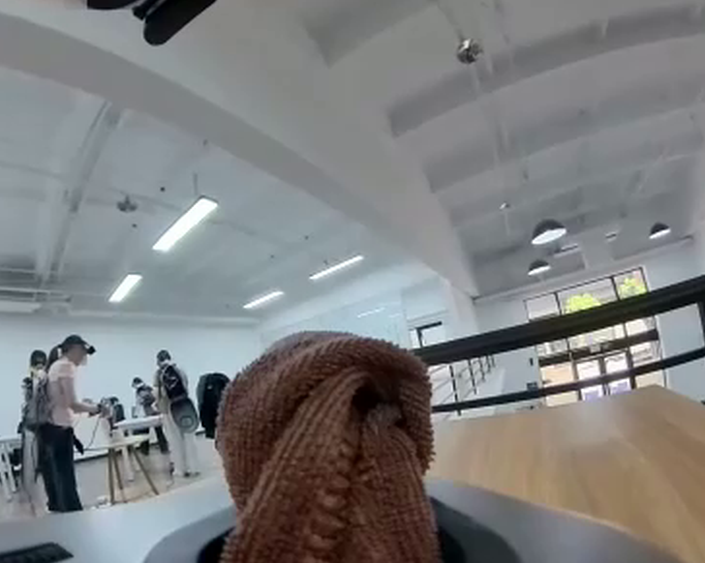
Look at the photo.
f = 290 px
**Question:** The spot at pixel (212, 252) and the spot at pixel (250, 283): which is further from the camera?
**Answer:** the spot at pixel (250, 283)

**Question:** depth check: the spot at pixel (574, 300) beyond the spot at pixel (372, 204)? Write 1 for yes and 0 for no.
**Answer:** 1

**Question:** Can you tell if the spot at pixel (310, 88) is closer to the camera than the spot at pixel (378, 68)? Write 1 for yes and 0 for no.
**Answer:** 1

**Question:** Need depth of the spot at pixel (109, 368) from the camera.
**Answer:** about 5.11 m

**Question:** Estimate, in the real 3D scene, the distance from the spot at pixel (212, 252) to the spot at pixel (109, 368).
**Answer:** about 3.56 m

